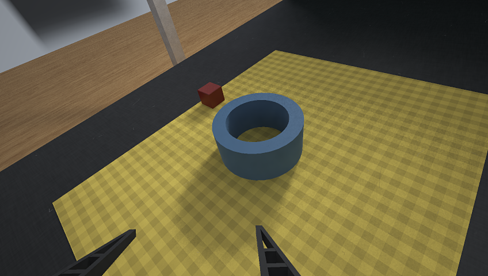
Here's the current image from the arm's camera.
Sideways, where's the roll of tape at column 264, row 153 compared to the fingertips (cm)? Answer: 5.0 right
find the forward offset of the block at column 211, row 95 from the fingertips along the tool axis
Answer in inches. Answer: 9.1
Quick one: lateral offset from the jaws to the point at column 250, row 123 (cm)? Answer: 3.9 right
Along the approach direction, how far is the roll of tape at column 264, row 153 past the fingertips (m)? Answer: 0.093
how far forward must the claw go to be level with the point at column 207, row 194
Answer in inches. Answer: 4.8
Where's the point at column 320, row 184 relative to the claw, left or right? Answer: right
